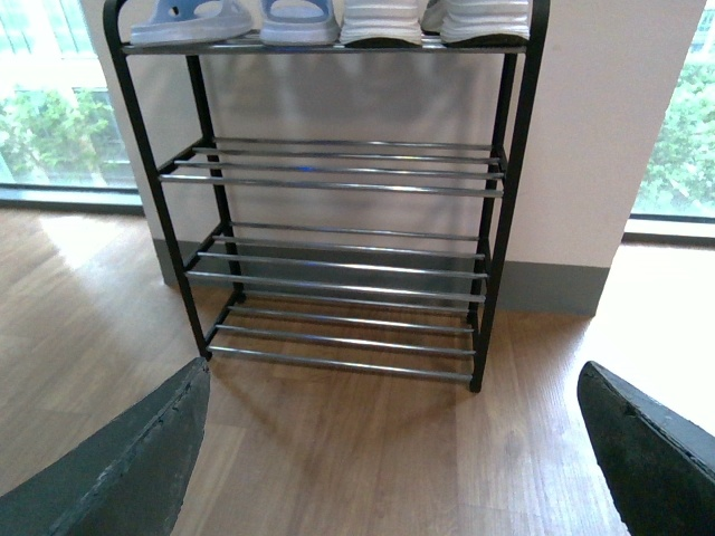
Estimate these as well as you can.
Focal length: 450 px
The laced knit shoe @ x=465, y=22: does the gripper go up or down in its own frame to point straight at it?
up
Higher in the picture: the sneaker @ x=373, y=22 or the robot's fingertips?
the sneaker @ x=373, y=22
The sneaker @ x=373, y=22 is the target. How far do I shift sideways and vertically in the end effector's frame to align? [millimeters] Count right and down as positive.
[7, -65]
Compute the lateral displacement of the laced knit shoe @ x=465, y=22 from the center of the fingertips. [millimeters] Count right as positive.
97
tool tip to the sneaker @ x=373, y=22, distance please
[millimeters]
449
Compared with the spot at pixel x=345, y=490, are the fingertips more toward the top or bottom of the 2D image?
top
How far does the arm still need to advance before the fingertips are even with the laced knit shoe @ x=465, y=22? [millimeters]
427
